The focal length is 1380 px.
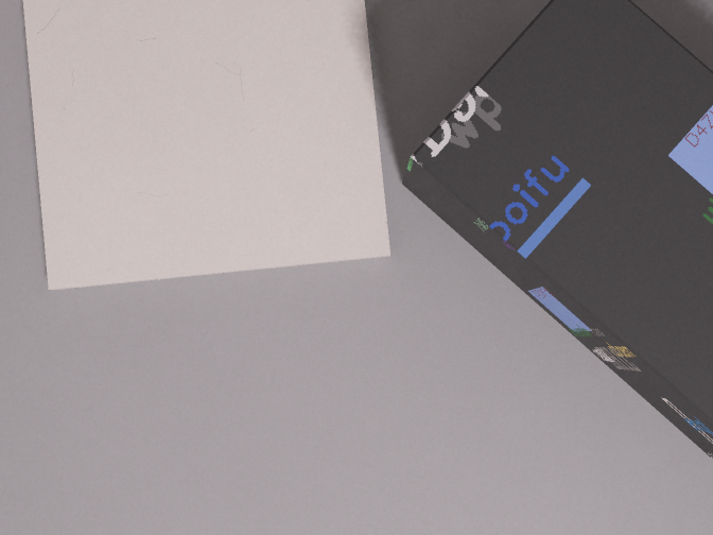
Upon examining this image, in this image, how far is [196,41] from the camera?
43.8 cm

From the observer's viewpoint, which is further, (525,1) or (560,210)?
(525,1)

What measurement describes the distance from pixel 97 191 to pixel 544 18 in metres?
0.15

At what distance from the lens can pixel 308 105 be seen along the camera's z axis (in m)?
0.44

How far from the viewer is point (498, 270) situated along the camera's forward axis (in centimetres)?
44.0

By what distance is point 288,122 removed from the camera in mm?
436

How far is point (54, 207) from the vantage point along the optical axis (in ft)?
1.43

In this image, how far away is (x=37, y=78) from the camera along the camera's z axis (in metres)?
0.44

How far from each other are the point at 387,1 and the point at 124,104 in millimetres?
91

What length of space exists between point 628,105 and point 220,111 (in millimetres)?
131

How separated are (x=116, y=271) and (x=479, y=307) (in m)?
0.12

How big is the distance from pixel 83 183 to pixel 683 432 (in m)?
0.20

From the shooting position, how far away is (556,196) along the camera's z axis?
1.231ft

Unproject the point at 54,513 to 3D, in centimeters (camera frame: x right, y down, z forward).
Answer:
(-9.6, 7.8, 43.5)

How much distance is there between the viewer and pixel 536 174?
37.6cm

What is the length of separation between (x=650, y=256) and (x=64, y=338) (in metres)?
0.19

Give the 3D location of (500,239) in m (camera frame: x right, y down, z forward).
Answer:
(0.039, -0.008, 0.380)

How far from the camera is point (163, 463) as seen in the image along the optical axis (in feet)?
1.43

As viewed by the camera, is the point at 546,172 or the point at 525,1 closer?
the point at 546,172

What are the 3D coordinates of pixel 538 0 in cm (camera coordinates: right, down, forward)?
(5.8, -8.6, 44.5)
